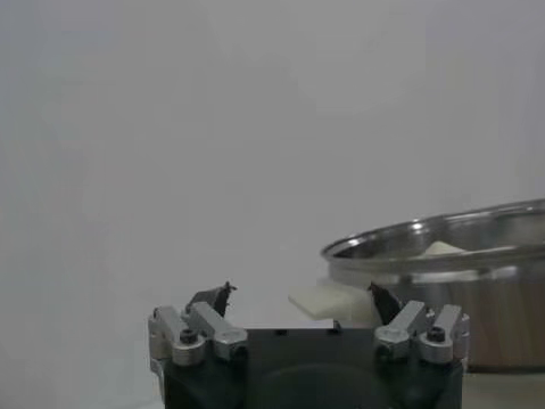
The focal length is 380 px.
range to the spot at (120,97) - 608 millimeters.
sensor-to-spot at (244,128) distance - 650 millimeters.
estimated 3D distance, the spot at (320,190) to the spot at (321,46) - 262 millimeters.
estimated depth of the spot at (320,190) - 678 millimeters.
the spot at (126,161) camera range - 612 millimeters.
